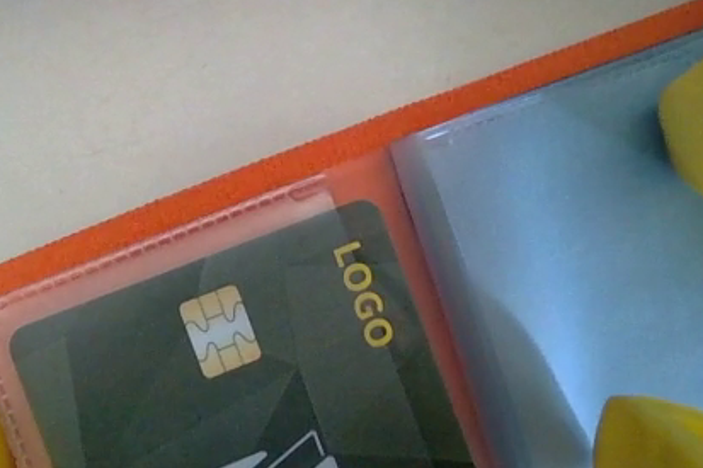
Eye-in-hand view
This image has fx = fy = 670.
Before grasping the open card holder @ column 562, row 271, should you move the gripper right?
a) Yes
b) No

a

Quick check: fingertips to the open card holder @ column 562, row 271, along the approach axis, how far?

0.8 inches.

